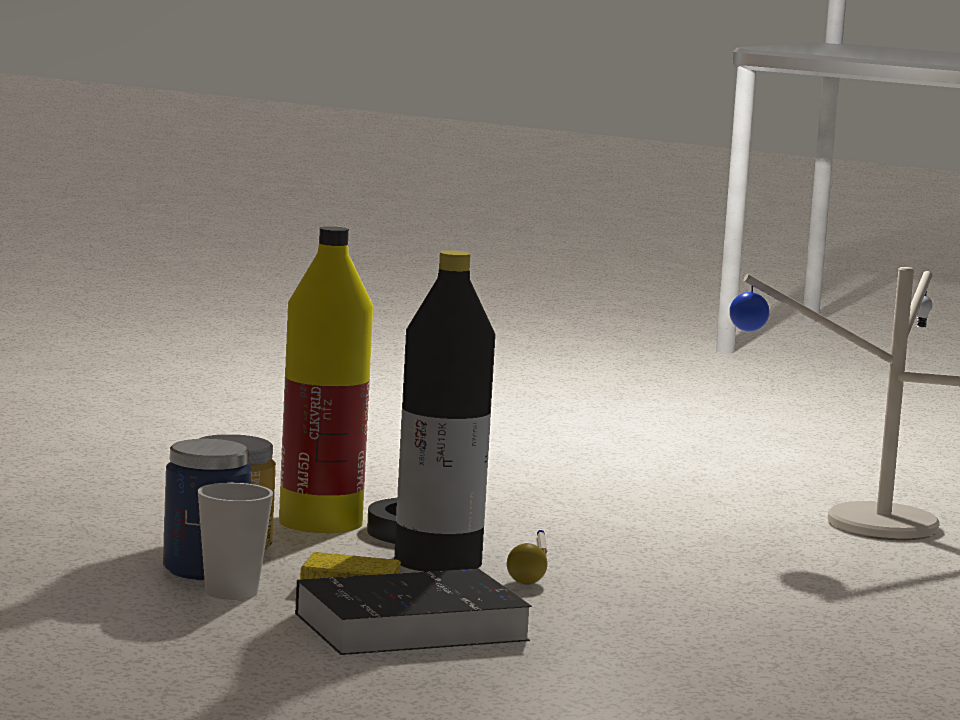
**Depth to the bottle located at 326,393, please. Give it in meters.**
Estimated at 2.41 m.

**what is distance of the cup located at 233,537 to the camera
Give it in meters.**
Maybe 2.17 m.

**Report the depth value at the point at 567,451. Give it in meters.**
It's roughly 2.88 m from the lens.

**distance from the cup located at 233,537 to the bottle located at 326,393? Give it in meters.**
roughly 0.28 m

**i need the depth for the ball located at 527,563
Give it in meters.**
Depth: 2.28 m.

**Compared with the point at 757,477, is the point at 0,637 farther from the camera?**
No

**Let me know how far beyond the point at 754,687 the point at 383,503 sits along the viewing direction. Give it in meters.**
I'd say 0.45 m.

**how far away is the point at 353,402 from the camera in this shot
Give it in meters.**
It's roughly 2.43 m from the lens.

